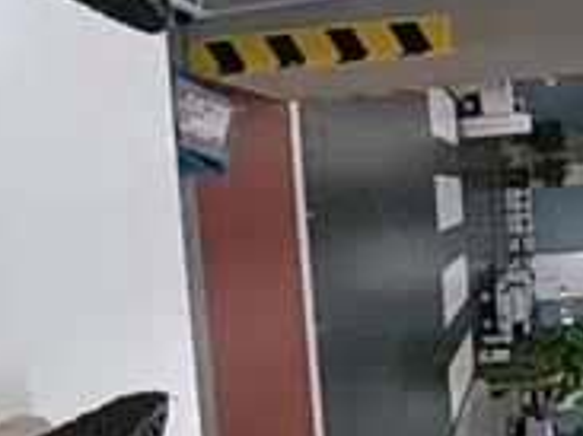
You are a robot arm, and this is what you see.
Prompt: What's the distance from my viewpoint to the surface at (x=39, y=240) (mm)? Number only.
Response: 353

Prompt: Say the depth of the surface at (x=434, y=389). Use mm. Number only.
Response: 5710

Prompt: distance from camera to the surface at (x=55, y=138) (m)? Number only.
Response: 0.367

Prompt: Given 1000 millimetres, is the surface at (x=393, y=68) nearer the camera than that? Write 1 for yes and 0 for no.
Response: 0

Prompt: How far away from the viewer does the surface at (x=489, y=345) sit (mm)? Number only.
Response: 8678

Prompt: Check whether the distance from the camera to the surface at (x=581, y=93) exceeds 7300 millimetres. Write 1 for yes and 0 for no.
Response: 1

